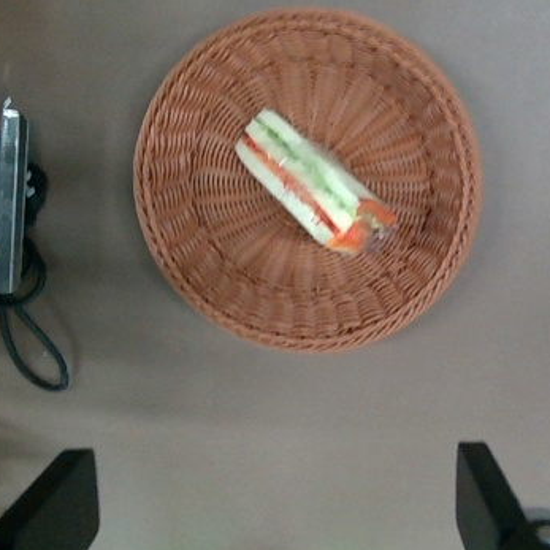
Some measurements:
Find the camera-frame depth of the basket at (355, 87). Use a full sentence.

The depth of the basket at (355, 87) is 537 millimeters.

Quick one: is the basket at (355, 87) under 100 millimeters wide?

no

